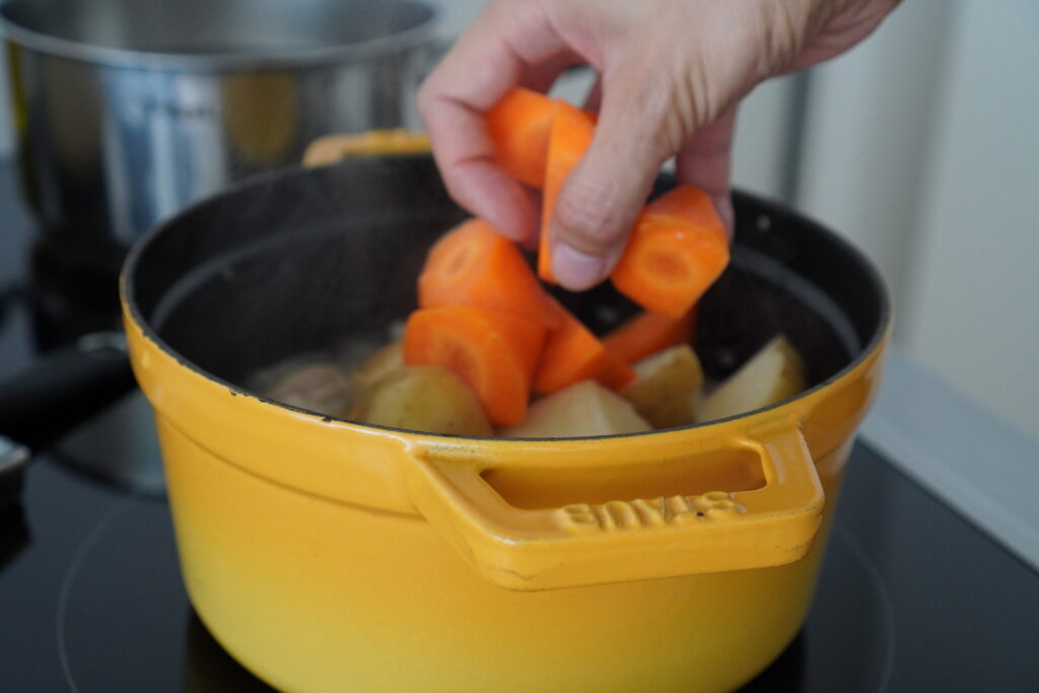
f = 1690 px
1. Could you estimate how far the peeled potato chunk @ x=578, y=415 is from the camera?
Looks like 512mm.
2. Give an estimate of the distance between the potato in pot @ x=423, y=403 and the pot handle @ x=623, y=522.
Somewhere around 115mm.
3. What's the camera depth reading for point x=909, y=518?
I'd estimate 591mm.
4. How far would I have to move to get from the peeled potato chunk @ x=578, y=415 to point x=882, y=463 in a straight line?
Around 161mm.
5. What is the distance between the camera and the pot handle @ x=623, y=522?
Roughly 406mm from the viewpoint.
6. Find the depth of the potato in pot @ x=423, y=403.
Around 505mm.
